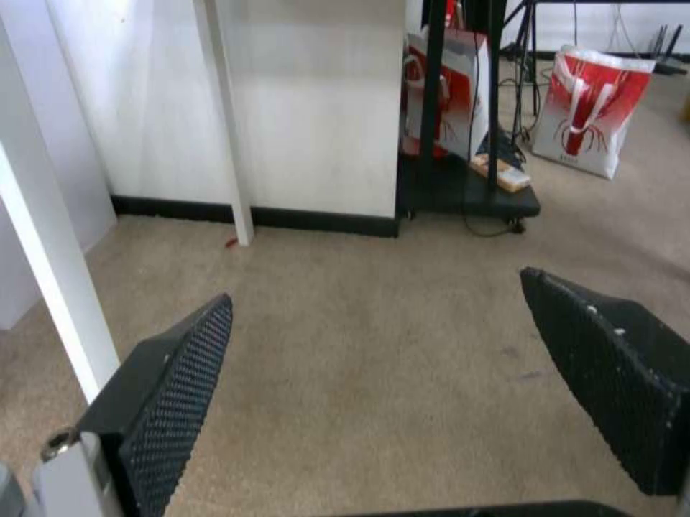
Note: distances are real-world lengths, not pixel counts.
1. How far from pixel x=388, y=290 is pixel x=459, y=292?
Approx. 7.1 inches
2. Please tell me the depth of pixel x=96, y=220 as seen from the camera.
Approx. 40.8 inches
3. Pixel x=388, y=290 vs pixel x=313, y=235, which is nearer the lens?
Pixel x=388, y=290
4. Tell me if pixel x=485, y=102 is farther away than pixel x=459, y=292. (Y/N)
Y
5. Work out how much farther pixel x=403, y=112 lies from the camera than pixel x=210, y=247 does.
Approx. 6.0 inches
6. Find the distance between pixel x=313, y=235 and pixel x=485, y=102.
Approx. 23.1 inches
